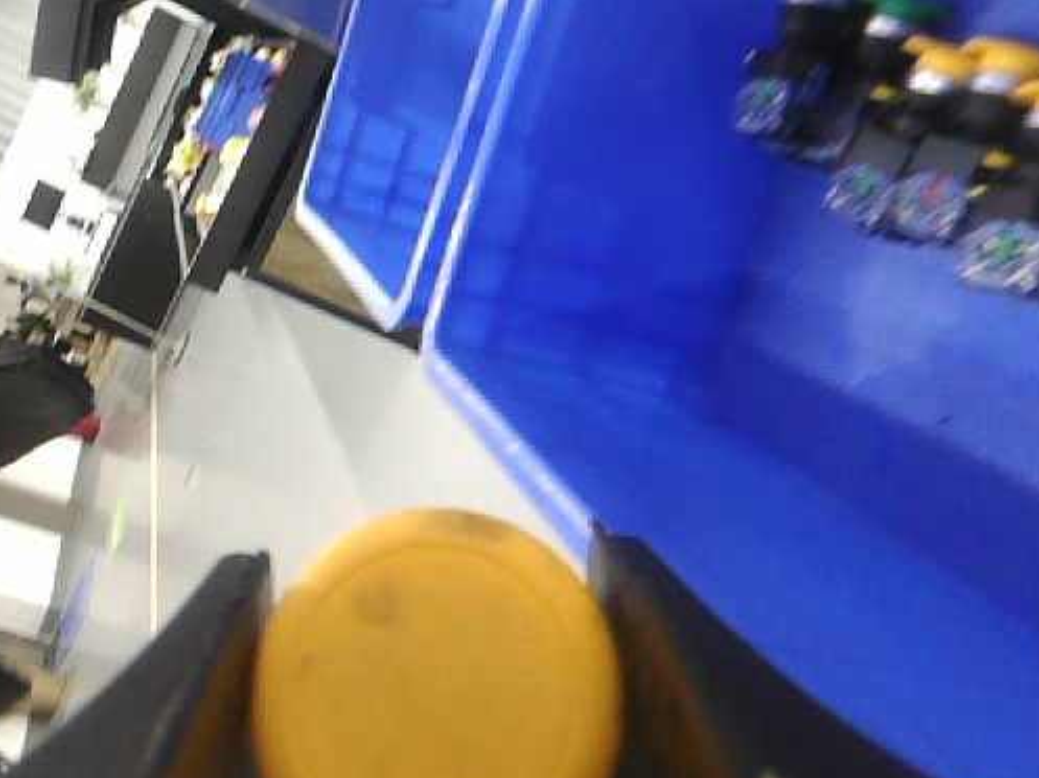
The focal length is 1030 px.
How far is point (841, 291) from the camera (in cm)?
47.7
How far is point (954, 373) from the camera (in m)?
0.409
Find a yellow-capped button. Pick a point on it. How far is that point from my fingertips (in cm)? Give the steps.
Where the fingertips would meet: pixel (438, 622), depth: about 11.7 cm
Yellow-capped button: pixel (440, 718), depth: about 10.1 cm
Forward = object depth - fingertip depth = 10.1 - 11.7 = -1.6 cm
Right of the fingertips: about 0.0 cm
Down from the fingertips: about 0.5 cm
Distance = sqrt(forward^2 + right^2 + down^2) = sqrt((-1.6)^2 + 0.0^2 + 0.5^2) = 1.7 cm
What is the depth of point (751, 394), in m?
0.521
